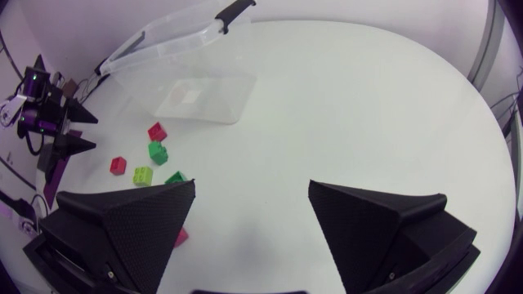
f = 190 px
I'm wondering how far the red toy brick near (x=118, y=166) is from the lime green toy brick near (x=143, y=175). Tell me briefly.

approx 3.7 inches

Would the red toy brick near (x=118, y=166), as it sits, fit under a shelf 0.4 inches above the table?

nope

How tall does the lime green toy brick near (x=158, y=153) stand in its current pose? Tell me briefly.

It's 1.2 inches tall.

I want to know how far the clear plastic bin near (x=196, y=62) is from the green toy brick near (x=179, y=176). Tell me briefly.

Close to 6.7 inches.

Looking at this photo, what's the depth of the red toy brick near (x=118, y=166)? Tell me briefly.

Roughly 12.1 inches.

